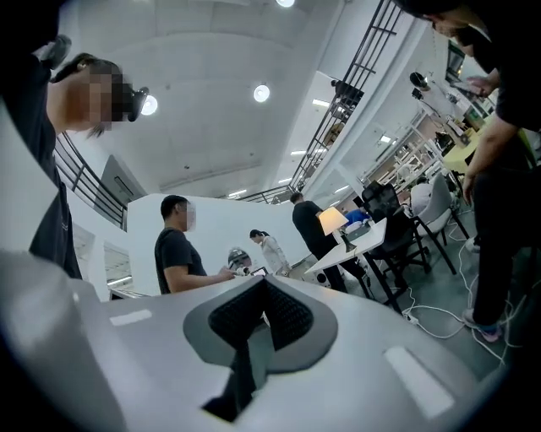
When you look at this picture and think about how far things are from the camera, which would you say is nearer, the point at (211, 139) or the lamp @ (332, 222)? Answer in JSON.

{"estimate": "lamp @ (332, 222)"}

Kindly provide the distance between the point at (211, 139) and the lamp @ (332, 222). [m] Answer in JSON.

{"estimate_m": 5.05}

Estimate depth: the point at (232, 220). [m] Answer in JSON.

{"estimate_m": 2.86}

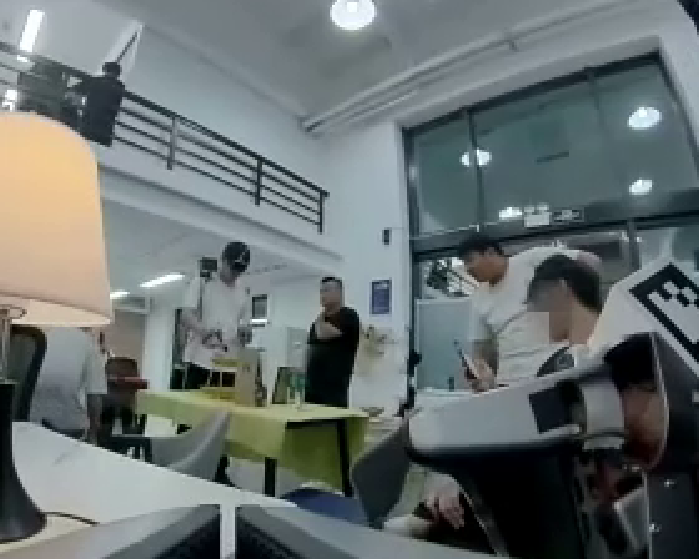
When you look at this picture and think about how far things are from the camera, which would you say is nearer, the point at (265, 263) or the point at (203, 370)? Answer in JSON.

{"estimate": "point at (203, 370)"}

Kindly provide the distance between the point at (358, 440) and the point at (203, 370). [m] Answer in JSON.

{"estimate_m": 1.11}

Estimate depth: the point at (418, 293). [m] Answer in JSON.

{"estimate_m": 5.21}

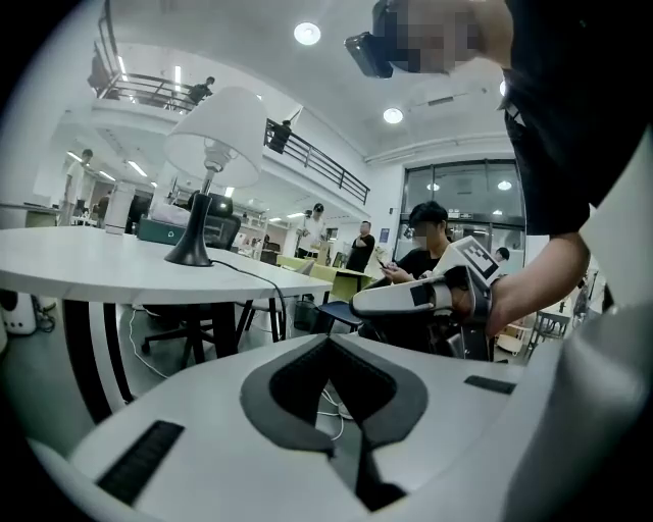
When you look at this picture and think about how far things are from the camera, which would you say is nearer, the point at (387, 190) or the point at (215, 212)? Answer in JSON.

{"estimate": "point at (215, 212)"}

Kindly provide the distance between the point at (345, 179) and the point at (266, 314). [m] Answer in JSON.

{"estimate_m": 4.33}

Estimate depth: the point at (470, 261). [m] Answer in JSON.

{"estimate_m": 0.13}

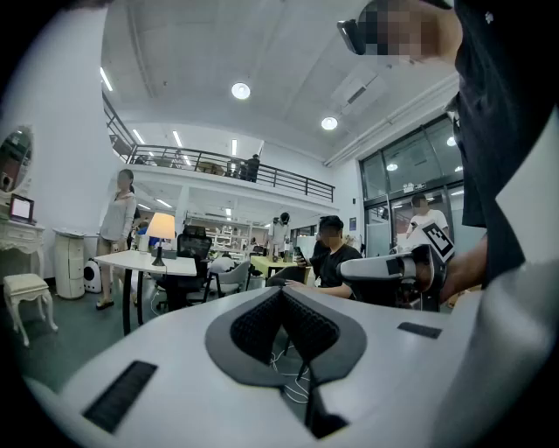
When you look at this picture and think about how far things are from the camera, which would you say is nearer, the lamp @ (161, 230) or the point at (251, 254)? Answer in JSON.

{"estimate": "lamp @ (161, 230)"}

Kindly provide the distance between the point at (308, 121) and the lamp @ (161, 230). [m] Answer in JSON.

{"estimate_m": 5.26}

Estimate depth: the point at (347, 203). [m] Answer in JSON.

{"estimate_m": 4.53}

